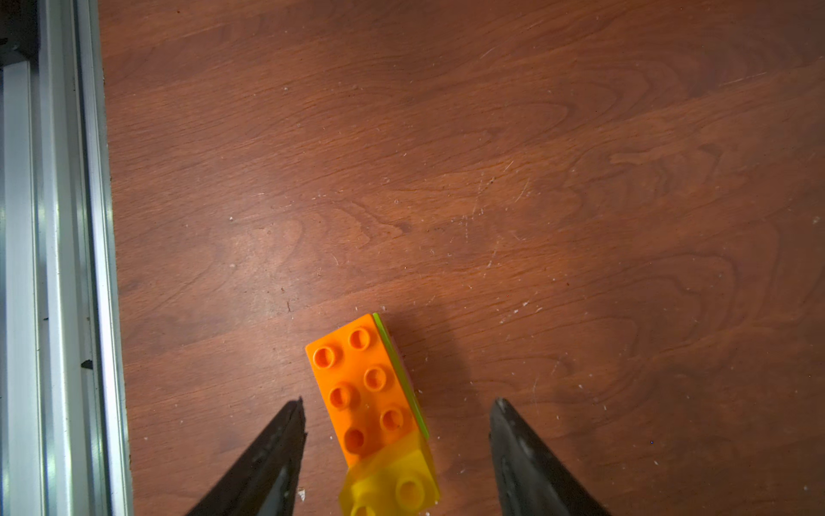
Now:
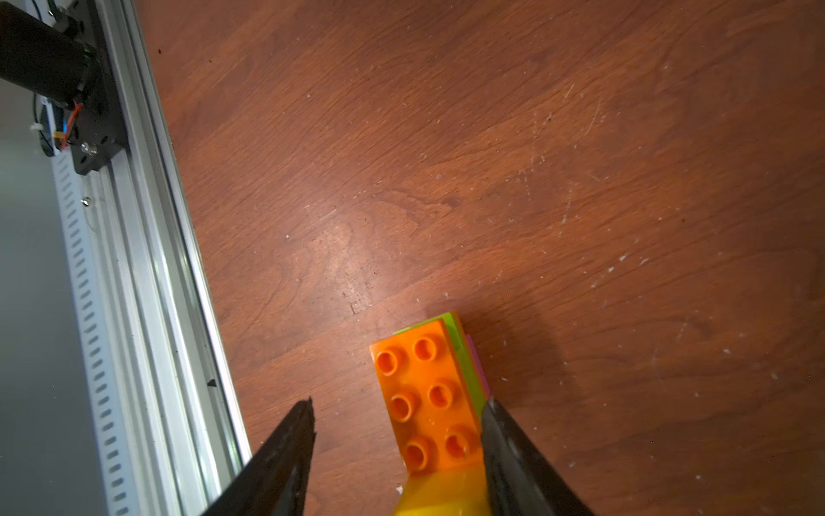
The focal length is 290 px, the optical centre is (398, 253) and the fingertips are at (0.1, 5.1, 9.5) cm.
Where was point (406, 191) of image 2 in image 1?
[365, 206]
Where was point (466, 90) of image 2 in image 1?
[433, 137]
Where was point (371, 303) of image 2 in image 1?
[309, 303]
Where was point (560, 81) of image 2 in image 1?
[504, 155]
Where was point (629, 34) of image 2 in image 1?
[554, 138]
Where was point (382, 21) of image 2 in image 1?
[372, 51]
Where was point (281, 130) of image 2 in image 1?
[248, 111]
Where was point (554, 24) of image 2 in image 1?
[507, 111]
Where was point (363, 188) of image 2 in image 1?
[323, 192]
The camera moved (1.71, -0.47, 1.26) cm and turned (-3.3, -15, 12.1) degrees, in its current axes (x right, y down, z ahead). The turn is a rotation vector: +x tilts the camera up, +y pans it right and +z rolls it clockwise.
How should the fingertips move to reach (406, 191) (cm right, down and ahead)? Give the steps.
Match in image 1: (365, 206)
Lens distortion: small
Corrected for the turn = (365, 206) rotated by (3.3, 15, -12.1) degrees = (430, 189)
Shift in x = 430 - 406 = 24 px
Pixels from centre = 430 - 398 = 32 px
Depth = (focal length * move right - pixels from centre * move ahead) / shift = (290 * 1.71 - 32 * 1.26) / 24 = (495.9 - 40.32) / 24 = 455.58 / 24 = 19.0 cm
Right of the camera: about 0.5 cm
Down from the camera: about -3.8 cm
From the fingertips = (right, down, depth) - fingertips = (0.5, -3.8, 19.0) - (0.1, 5.1, 9.5) = (0.4, -8.9, 9.5) cm
Between the fingers? no
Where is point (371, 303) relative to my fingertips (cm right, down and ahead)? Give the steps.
Match in image 1: (309, 303)
Lens distortion: small
Corrected for the turn = (309, 303) rotated by (3.3, 15, -12.1) degrees = (397, 293)
Shift in x = 397 - 371 = 26 px
Pixels from centre = 397 - 398 = -1 px
Depth = (focal length * move right - pixels from centre * move ahead) / shift = (290 * 1.71 - (-1) * 1.26) / 26 = (495.9 - (-1.26)) / 26 = 497.16 / 26 = 19.1 cm
Right of the camera: about -1.8 cm
Down from the camera: about 3.1 cm
From the fingertips = (right, down, depth) - fingertips = (-1.8, 3.1, 19.1) - (0.1, 5.1, 9.5) = (-1.9, -2.0, 9.6) cm
Between the fingers? no
